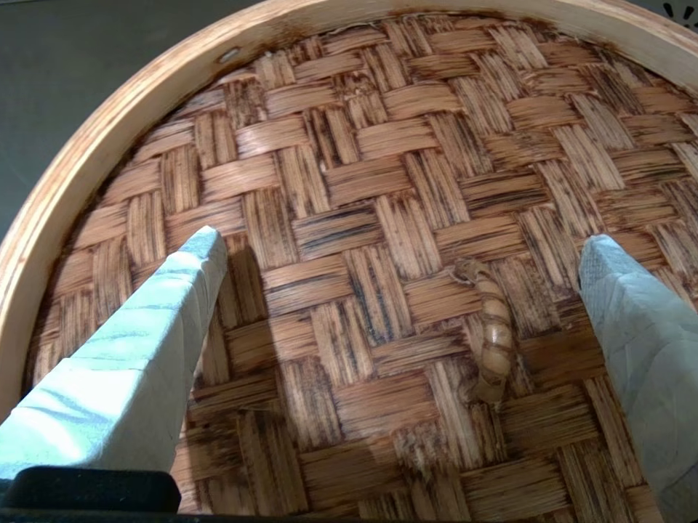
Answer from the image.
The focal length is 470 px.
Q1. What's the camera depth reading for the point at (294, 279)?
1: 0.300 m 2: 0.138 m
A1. 2: 0.138 m

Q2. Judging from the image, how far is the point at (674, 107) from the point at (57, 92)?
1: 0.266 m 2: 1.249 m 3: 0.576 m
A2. 3: 0.576 m

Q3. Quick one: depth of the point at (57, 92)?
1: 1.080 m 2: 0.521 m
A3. 2: 0.521 m

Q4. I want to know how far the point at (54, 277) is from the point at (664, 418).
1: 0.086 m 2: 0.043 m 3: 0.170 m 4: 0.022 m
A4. 3: 0.170 m

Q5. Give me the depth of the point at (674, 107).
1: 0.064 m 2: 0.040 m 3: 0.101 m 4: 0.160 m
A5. 4: 0.160 m

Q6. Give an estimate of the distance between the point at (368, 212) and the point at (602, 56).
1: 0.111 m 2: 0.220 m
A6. 1: 0.111 m

